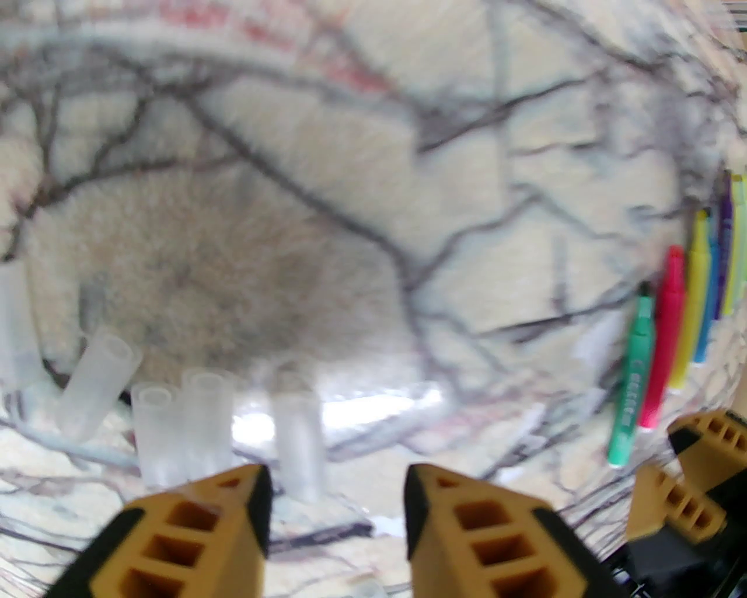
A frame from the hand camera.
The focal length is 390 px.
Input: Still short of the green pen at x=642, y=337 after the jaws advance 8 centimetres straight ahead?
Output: Nope.
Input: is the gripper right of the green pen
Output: Nope.
